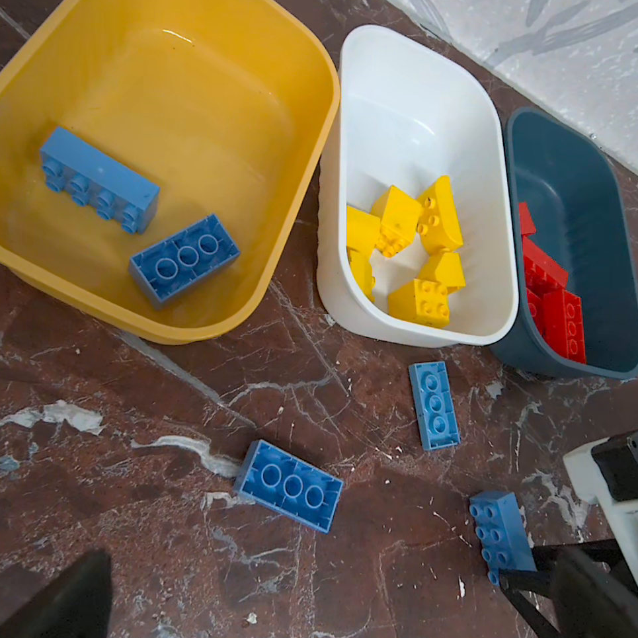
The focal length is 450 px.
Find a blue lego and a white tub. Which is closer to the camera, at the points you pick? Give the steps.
Blue lego: pixel (102, 185), depth ≈ 26.6 cm
White tub: pixel (420, 124), depth ≈ 44.4 cm
Comparison: 26.6 < 44.4
Closer to the camera: blue lego
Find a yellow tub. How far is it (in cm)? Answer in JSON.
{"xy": [168, 64], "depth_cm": 34.0}
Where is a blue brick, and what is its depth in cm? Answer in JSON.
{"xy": [278, 480], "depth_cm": 27.9}
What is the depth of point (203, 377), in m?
0.297
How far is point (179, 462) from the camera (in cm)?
27.7
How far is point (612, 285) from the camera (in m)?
0.459
